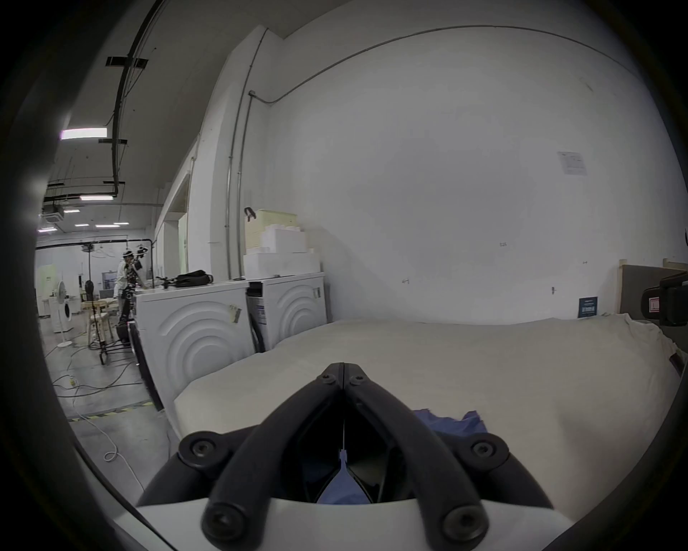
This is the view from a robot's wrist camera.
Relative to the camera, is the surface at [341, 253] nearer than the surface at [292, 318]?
No.
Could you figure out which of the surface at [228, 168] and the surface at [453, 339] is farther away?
The surface at [228, 168].
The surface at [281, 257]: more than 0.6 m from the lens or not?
Yes.
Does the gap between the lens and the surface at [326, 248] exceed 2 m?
No.
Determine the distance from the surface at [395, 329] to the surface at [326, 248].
0.87 m.
